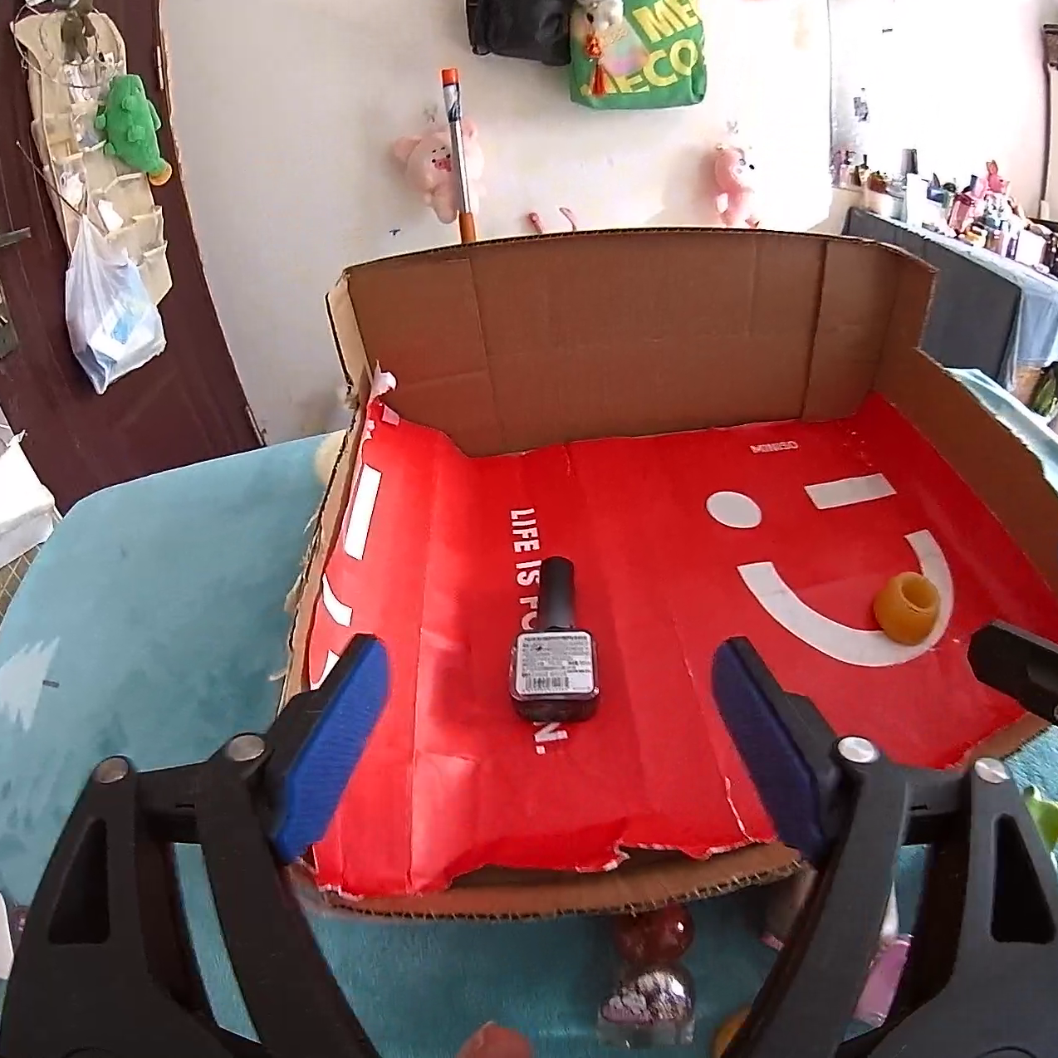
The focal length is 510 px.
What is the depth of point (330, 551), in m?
0.195
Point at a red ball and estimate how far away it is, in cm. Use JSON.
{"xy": [656, 936], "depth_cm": 11.6}
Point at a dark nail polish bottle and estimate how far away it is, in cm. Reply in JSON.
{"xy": [554, 658], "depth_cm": 19.4}
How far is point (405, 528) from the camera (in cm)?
24.8
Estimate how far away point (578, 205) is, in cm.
112.5
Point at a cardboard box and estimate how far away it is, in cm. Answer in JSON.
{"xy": [707, 329], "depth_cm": 28.6}
